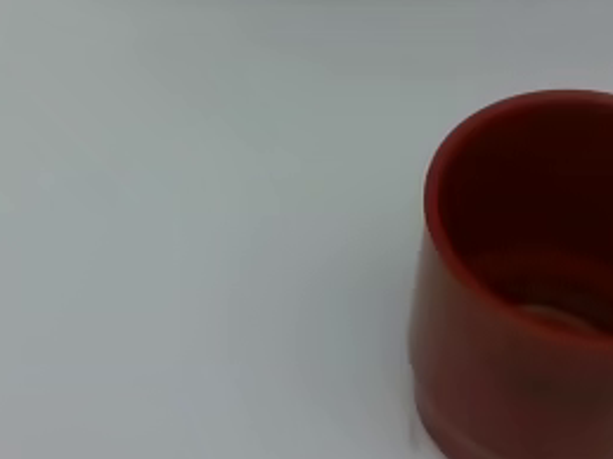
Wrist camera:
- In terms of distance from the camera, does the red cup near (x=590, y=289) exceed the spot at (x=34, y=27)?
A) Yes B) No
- B
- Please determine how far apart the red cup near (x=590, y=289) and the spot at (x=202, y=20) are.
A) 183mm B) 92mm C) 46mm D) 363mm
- A
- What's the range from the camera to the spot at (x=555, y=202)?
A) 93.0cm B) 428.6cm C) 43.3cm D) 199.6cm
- C
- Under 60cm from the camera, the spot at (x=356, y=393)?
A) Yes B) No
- A
